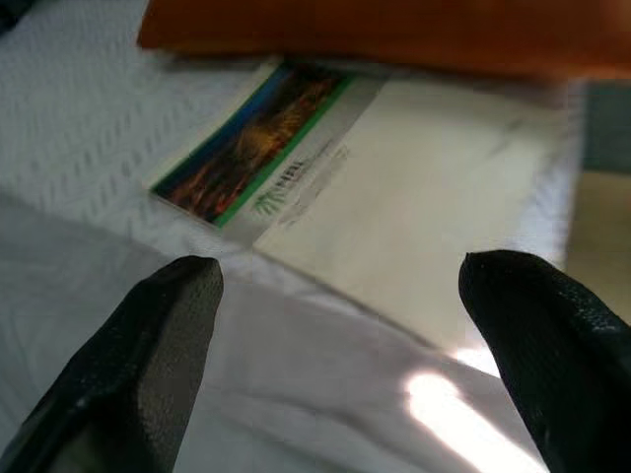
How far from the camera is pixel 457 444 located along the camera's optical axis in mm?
165

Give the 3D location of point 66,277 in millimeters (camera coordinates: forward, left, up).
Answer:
(265, 168, -27)

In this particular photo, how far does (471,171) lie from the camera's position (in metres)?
0.279

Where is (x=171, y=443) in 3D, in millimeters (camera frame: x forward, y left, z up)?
(72, 26, -37)

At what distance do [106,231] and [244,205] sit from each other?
110 millimetres

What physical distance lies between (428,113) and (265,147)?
0.456 ft

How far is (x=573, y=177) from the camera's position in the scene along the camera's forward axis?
296mm

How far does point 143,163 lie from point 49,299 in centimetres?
17.3

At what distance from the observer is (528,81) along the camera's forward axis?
31.5 cm

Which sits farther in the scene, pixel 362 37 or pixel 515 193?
pixel 362 37

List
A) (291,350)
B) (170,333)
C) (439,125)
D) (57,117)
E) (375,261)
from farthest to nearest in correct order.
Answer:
(57,117), (439,125), (375,261), (291,350), (170,333)

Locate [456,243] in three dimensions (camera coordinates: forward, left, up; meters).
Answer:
(0.249, -0.087, -0.004)

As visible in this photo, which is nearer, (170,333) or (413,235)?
(170,333)

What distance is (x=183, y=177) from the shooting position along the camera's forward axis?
1.144 ft

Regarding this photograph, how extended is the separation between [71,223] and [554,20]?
0.382 m

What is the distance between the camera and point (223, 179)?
335 millimetres

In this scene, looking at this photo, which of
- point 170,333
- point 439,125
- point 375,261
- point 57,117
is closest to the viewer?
point 170,333

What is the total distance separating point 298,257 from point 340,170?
0.269 ft

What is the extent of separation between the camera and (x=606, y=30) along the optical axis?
242 millimetres

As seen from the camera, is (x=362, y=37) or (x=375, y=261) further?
(x=362, y=37)

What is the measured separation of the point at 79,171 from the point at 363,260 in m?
0.323

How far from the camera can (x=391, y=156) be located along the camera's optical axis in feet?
1.000

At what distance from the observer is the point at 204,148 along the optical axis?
368 mm
